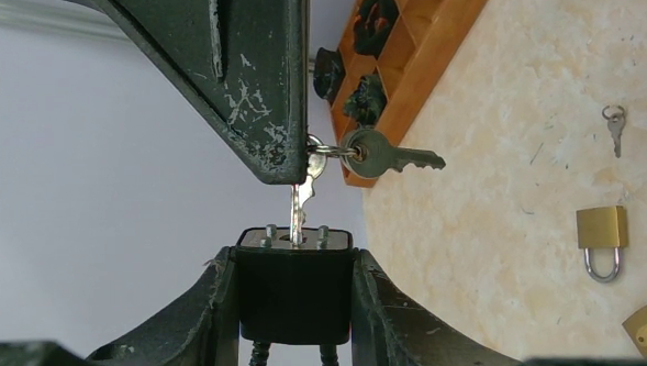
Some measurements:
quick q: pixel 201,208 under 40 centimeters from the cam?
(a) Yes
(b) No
b
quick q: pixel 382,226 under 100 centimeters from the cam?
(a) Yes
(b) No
a
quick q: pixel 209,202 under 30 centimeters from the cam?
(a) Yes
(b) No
b
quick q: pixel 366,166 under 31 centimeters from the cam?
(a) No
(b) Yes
b
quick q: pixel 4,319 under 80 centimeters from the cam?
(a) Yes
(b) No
a
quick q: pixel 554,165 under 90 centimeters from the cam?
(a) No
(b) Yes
b
